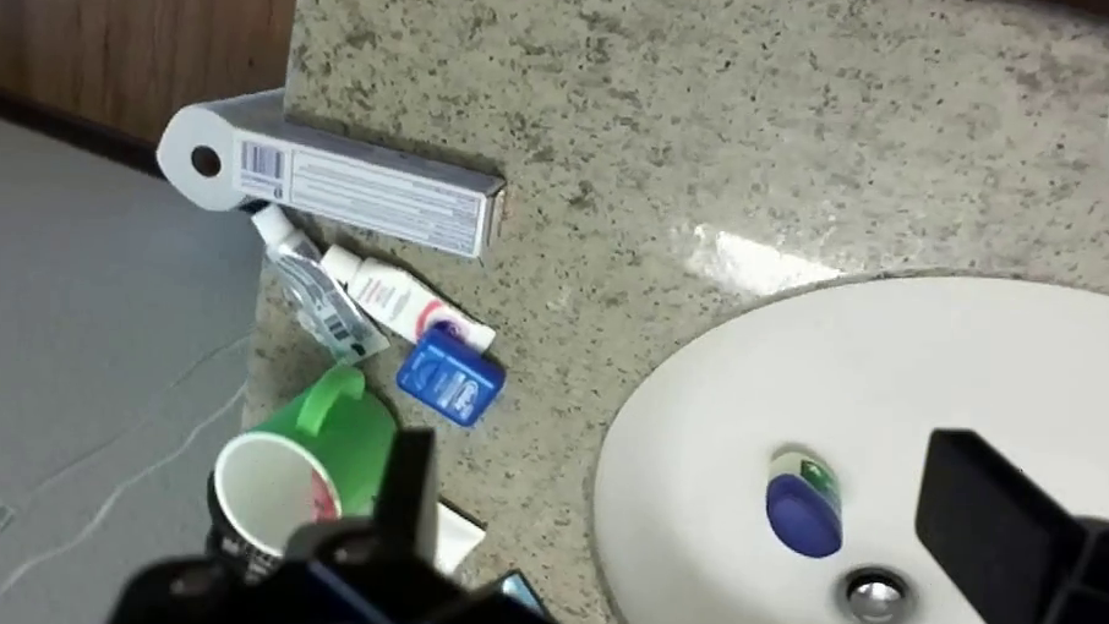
width of the dark blue lid at <808, 527> (centimeters): 3.0
the dark blue lid at <808, 527>–the white lotion tube at <399, 301> distance (centimeters): 24.3
real length of the dark blue lid at <808, 527> (centimeters): 4.6
